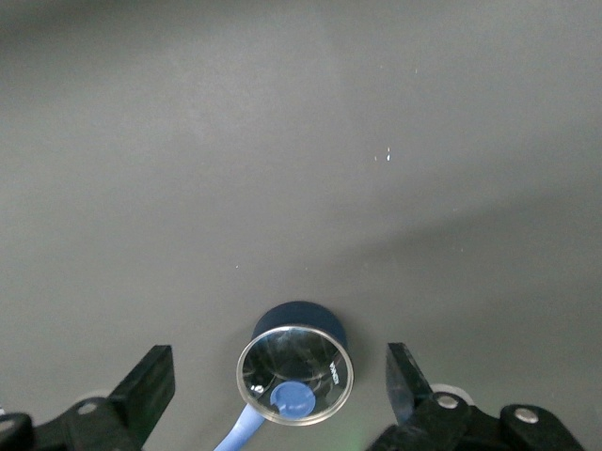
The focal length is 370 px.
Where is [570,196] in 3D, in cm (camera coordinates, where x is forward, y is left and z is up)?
(52.5, -38.7, 4.8)

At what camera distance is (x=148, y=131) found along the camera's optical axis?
0.525 m

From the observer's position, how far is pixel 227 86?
19.83 inches

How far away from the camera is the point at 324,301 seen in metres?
0.588

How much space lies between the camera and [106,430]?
0.314 feet

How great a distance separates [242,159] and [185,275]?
0.211 meters

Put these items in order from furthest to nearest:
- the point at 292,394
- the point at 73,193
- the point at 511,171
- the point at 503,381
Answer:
the point at 503,381 > the point at 73,193 > the point at 511,171 > the point at 292,394

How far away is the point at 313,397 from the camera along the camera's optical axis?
0.481m

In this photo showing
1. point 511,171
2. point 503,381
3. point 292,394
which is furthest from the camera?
point 503,381

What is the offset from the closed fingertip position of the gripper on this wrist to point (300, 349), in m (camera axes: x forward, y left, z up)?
(0.372, -0.005, -0.114)

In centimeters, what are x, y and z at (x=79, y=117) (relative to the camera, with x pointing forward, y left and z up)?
(52.4, 32.6, 16.2)

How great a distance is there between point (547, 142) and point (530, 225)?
0.395 ft

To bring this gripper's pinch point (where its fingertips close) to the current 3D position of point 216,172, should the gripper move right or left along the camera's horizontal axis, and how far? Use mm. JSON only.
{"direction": "left", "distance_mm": 118}

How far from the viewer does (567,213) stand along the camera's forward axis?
532 mm

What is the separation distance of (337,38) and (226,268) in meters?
0.370

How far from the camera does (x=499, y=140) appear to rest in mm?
507

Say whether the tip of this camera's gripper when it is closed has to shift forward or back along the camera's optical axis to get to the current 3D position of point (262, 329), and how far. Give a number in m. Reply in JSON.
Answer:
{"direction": "forward", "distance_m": 0.383}

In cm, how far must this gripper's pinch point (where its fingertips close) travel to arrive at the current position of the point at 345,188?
39.8

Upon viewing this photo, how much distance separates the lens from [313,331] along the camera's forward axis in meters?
0.511

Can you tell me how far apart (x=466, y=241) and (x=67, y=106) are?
0.619 metres

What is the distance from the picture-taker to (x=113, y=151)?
536 millimetres

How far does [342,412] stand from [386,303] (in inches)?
8.89

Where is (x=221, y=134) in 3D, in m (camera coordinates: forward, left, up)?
(0.523, 0.118, 0.136)

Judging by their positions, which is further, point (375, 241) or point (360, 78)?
point (375, 241)

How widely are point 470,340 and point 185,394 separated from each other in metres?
0.503

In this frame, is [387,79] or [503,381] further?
[503,381]

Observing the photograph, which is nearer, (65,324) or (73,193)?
(73,193)
